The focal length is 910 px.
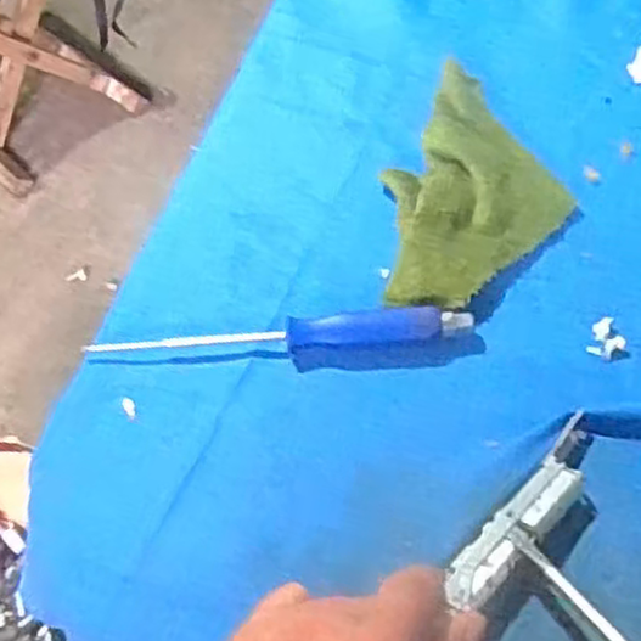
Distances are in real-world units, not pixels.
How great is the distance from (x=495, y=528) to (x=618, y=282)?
0.156 metres

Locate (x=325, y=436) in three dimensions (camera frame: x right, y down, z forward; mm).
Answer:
(2, 54, 433)

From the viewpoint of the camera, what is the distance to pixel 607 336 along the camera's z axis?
45.2 centimetres

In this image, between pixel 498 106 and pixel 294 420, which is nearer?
pixel 294 420

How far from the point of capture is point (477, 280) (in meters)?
0.460

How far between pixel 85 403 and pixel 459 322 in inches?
7.39

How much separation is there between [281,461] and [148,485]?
6.3 cm

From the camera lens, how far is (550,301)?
18.28 inches

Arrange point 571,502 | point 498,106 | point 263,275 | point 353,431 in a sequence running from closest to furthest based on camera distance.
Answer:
1. point 571,502
2. point 353,431
3. point 263,275
4. point 498,106

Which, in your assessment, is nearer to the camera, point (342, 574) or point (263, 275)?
point (342, 574)

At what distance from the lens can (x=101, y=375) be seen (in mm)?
452

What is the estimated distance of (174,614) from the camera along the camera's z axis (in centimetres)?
39.6

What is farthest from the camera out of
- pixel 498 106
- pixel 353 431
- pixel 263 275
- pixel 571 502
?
pixel 498 106

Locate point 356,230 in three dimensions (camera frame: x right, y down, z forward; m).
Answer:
(0.020, -0.049, 0.498)

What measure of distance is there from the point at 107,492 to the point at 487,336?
7.76 inches

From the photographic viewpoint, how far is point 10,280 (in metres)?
1.321

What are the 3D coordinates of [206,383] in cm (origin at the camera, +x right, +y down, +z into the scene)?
(-5.6, 3.1, 44.7)

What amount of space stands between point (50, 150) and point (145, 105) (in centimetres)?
17.2

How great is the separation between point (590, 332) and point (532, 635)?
15.2cm

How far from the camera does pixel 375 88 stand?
0.565 metres

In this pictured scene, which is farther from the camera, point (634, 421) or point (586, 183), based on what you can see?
point (586, 183)

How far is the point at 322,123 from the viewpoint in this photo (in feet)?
1.790

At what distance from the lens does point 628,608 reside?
1.245ft
